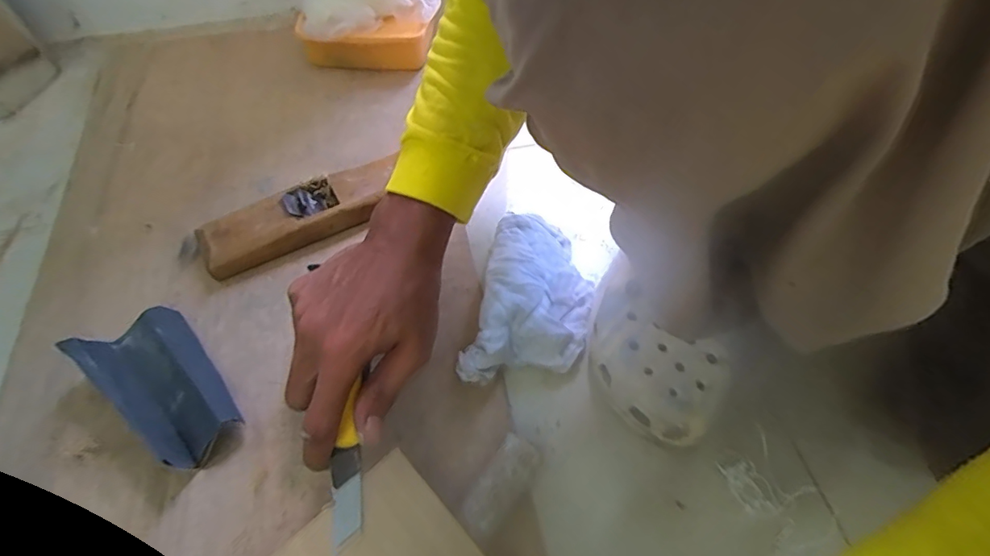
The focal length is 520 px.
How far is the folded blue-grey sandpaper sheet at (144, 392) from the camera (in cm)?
40.0
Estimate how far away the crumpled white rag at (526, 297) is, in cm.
44.7
